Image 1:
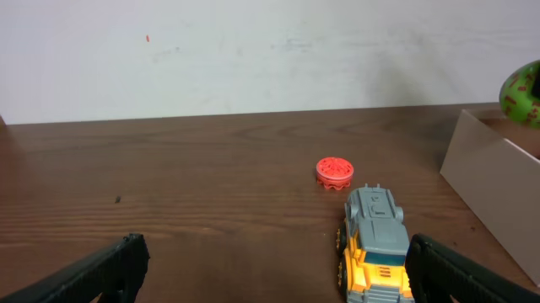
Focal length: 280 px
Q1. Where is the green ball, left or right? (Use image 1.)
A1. Right.

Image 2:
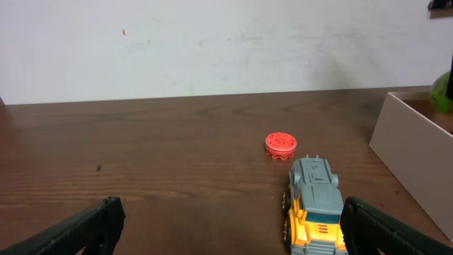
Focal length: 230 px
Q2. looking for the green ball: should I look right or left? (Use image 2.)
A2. Right.

